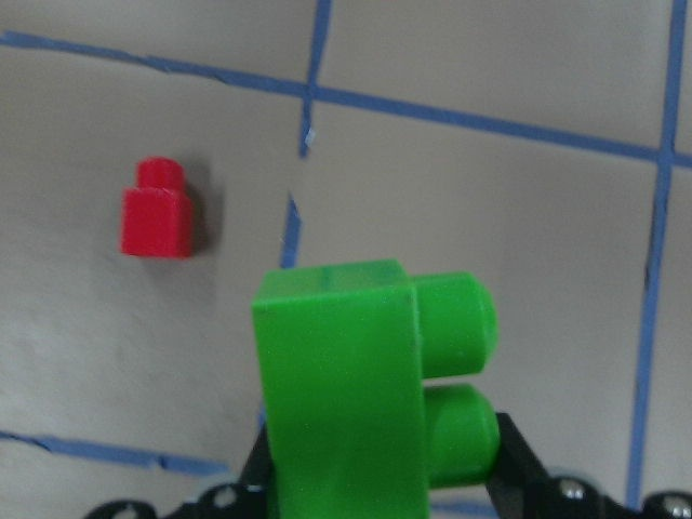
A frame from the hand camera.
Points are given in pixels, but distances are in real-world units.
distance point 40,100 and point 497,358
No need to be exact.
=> roughly 334 mm
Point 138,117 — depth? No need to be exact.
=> That's 319 mm.
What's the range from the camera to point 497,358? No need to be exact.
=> That's 322 mm.
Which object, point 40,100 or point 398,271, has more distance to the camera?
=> I think point 40,100.
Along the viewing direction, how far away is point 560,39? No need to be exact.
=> Roughly 336 mm from the viewpoint.
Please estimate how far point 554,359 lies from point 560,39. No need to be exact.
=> Best guess: 213 mm.
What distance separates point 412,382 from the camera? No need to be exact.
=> About 117 mm.
